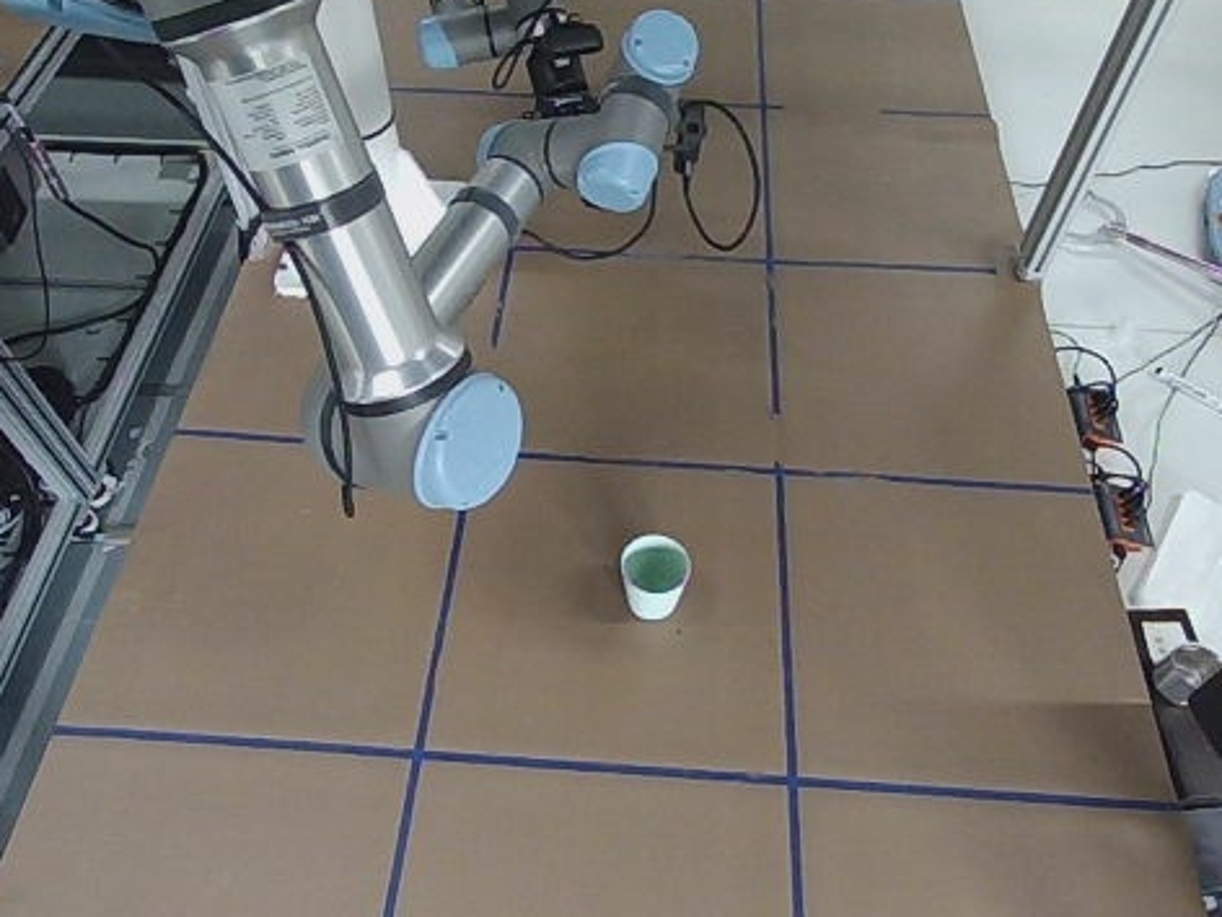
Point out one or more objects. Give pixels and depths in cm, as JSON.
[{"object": "white paper sheet", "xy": [1189, 566], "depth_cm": 126.2}]
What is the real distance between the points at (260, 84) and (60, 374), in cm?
194.4
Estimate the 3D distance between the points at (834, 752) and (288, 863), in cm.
57.6
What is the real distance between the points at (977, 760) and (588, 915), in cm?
44.3
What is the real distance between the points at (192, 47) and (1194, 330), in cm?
152.0
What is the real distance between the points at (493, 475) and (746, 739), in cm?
43.2
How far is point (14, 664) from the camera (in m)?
1.92
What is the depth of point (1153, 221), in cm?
168.6
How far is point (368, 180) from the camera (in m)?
0.70
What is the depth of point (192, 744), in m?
1.03
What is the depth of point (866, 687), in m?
1.07
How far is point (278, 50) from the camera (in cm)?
62.5
